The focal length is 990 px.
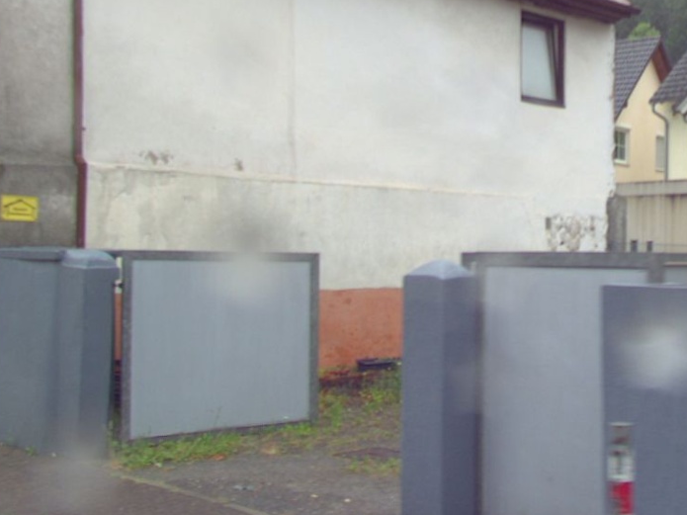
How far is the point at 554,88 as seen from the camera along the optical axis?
43.4 ft

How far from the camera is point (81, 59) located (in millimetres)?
9164

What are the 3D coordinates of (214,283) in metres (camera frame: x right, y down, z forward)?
(-1.06, 0.21, 8.58)

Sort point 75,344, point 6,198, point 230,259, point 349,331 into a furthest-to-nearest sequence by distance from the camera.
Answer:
point 349,331, point 230,259, point 6,198, point 75,344

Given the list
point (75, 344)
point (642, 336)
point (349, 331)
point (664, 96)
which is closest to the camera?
point (642, 336)

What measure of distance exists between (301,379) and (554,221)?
5.36 metres

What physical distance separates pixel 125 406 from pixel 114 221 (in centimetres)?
193

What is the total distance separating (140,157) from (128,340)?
1648mm

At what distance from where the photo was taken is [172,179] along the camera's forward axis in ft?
31.9

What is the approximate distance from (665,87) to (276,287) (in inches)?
1033

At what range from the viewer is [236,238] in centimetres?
1014

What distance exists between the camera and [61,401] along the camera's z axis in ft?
26.2

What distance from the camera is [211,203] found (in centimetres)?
997

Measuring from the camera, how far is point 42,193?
8.96m

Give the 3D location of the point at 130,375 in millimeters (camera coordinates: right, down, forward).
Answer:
(-1647, 906, 8180)

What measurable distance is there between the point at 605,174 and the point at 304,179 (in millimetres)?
5119

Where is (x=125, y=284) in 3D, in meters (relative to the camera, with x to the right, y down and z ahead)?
(-1.68, 0.21, 8.12)

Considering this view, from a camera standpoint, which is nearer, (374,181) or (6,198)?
(6,198)

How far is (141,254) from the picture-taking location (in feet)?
31.2

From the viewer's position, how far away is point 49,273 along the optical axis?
8.11 meters

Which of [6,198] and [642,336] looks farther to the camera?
[6,198]

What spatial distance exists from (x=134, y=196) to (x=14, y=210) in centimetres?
109

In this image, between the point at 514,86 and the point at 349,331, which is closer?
the point at 349,331
